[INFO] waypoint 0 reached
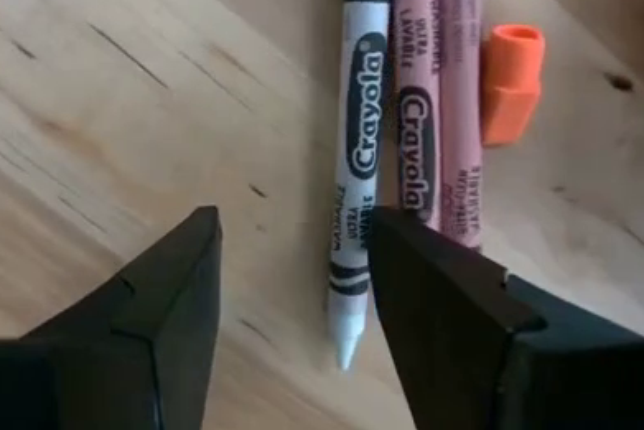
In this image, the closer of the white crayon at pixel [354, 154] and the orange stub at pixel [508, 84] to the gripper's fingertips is the white crayon.
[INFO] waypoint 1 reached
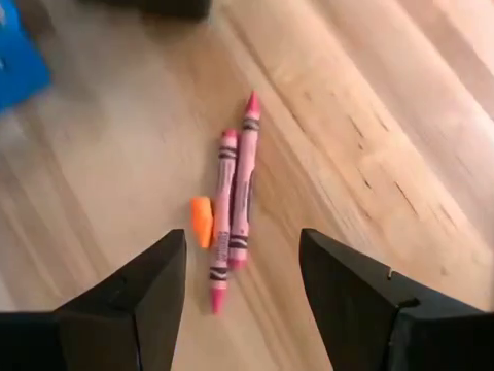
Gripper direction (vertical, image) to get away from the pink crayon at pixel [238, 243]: up.
